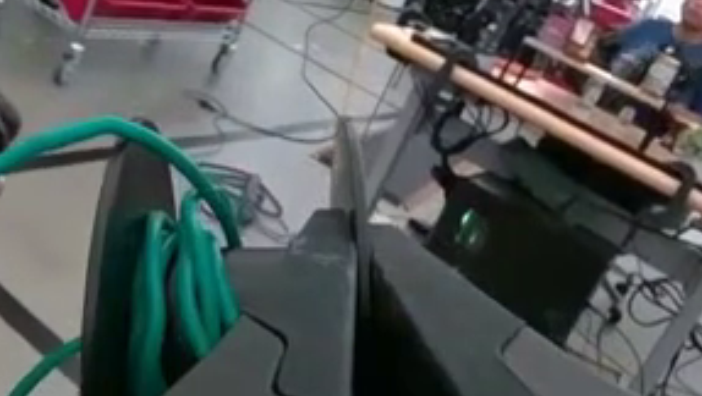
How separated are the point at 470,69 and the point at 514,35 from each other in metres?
0.36

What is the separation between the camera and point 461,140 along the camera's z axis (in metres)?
2.46

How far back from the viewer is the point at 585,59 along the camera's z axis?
2.16m

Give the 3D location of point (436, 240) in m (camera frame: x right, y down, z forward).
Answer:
(0.259, 0.127, 2.509)

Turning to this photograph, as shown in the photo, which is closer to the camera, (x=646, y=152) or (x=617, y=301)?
(x=646, y=152)

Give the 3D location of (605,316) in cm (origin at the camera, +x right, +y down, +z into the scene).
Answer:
(77.9, 35.9, 256.7)

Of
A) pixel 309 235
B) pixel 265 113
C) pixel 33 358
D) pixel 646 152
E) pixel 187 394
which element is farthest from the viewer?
pixel 265 113

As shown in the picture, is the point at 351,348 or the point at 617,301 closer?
the point at 351,348

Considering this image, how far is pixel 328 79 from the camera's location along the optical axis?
430.8 cm

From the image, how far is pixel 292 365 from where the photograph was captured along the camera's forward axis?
67 mm

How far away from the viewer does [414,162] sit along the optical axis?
2.95 meters

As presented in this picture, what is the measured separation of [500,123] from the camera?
2450mm

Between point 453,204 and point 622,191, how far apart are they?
486 millimetres

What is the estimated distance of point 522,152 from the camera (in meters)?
2.38

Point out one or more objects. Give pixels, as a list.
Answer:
- teal cord (155, 299)

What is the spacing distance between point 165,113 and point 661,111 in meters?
1.81

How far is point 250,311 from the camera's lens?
0.251 feet

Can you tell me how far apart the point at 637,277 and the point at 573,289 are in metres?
0.28
